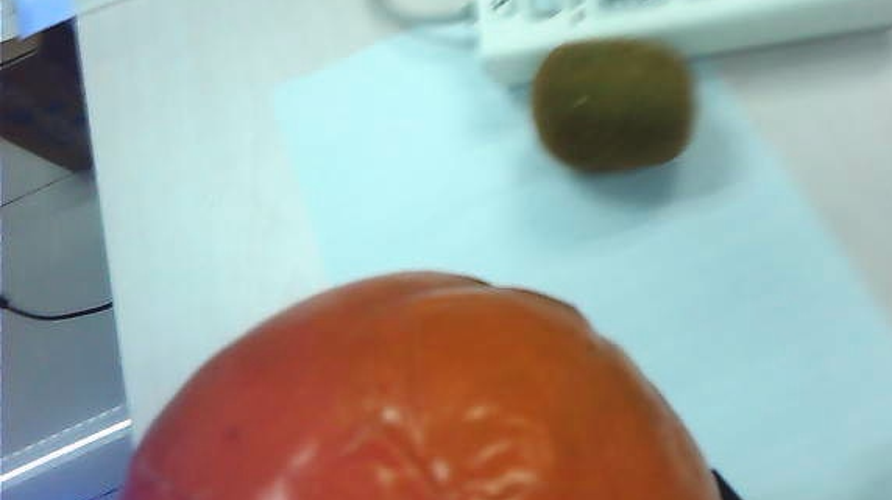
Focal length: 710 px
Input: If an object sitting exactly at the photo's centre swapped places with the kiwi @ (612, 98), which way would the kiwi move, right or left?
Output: left
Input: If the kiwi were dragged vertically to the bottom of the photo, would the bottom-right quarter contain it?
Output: yes
